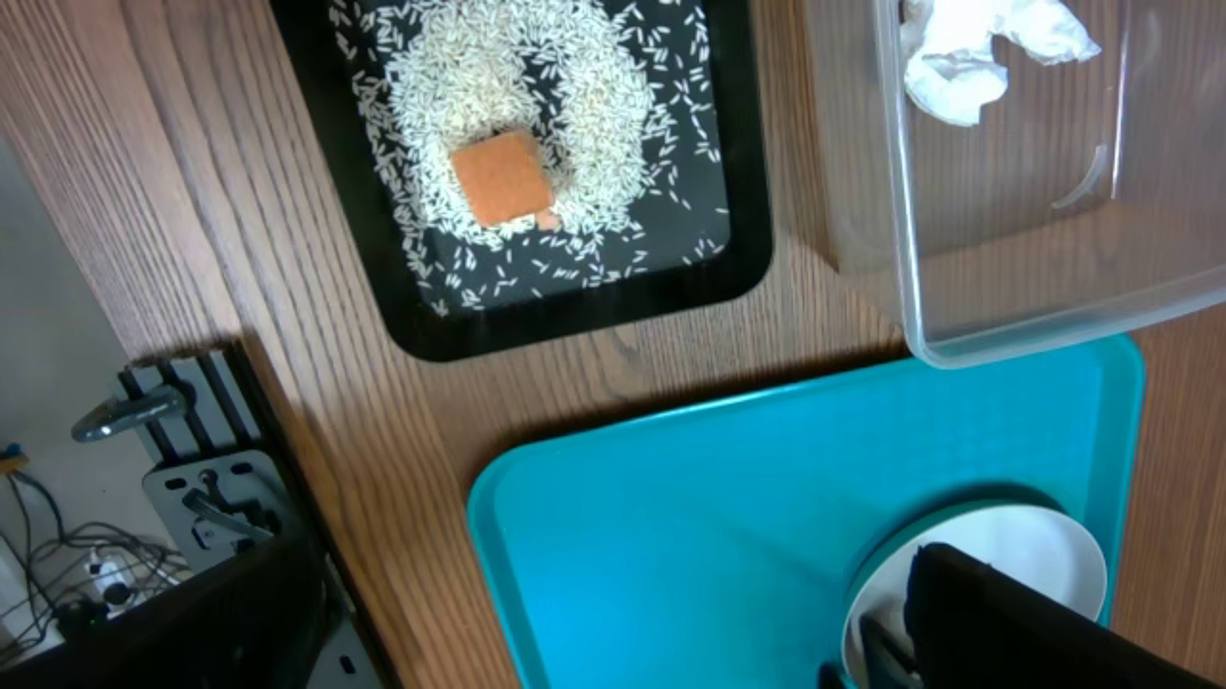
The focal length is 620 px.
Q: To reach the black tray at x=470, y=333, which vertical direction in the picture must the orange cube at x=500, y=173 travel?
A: Down.
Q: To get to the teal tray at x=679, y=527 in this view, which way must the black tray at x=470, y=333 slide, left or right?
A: Right.
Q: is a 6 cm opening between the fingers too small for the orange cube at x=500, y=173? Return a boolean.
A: False
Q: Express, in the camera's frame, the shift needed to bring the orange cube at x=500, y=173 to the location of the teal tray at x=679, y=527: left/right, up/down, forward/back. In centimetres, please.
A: 9.2 cm right, then 19.2 cm down, then 11.2 cm forward.
